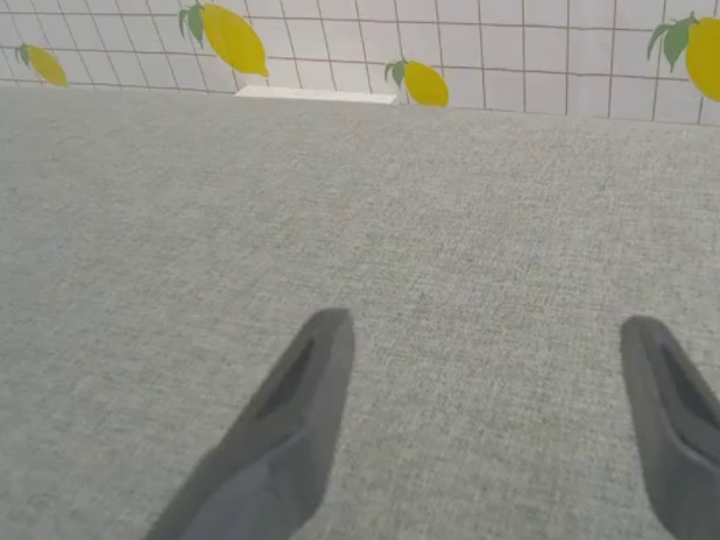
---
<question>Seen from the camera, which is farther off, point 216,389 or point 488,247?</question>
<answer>point 488,247</answer>
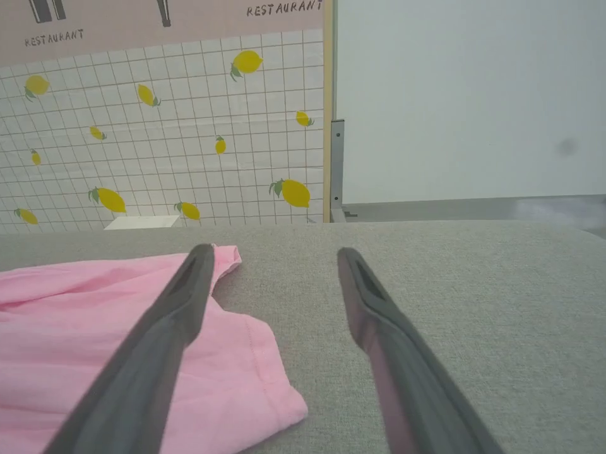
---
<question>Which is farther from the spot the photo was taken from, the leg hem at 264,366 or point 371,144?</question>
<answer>point 371,144</answer>
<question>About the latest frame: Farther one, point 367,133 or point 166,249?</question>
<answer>point 367,133</answer>
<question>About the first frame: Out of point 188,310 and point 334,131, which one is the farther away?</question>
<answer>point 334,131</answer>
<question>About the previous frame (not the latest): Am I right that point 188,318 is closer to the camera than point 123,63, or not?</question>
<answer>yes</answer>
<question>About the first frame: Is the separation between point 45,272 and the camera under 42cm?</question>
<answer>yes</answer>
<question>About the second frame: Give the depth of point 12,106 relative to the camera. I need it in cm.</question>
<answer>76.9cm</answer>
